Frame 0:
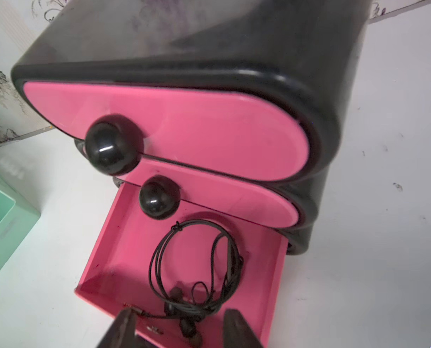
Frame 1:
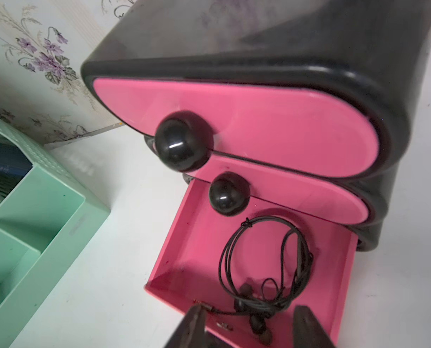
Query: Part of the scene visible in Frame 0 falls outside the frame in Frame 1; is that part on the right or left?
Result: right
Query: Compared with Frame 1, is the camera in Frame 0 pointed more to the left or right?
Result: right
